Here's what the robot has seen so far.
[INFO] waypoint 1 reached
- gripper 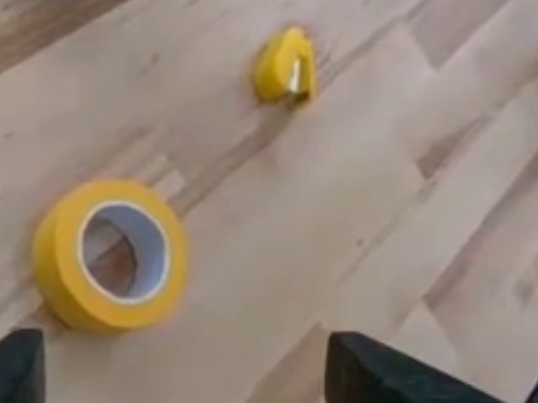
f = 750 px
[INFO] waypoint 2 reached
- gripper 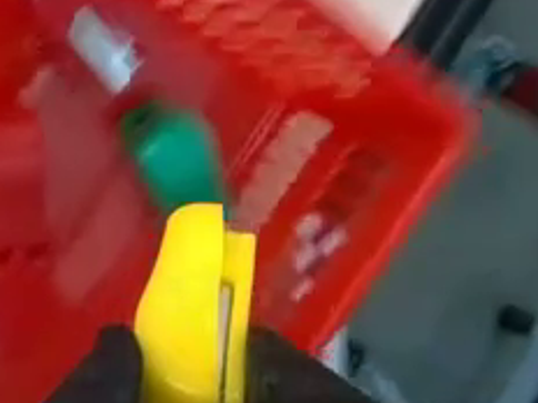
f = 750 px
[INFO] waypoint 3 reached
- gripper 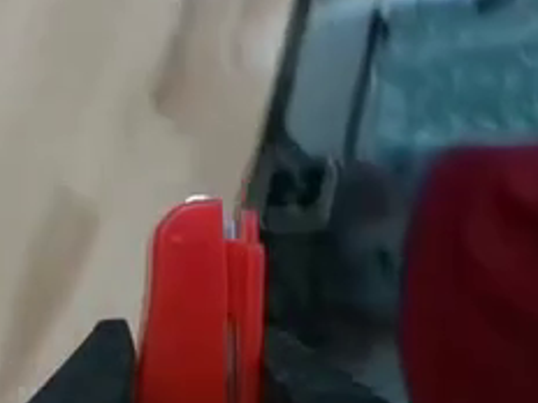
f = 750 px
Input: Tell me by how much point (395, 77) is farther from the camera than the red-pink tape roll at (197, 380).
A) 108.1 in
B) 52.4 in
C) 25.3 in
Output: A) 108.1 in
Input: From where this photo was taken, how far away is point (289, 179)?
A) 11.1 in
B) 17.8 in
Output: B) 17.8 in
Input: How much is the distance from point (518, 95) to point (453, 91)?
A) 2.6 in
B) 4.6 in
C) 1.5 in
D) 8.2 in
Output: D) 8.2 in
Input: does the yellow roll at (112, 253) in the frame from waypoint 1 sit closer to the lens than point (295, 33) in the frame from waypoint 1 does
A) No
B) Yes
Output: B) Yes
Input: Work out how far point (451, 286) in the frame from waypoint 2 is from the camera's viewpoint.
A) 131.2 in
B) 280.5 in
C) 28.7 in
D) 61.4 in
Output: D) 61.4 in
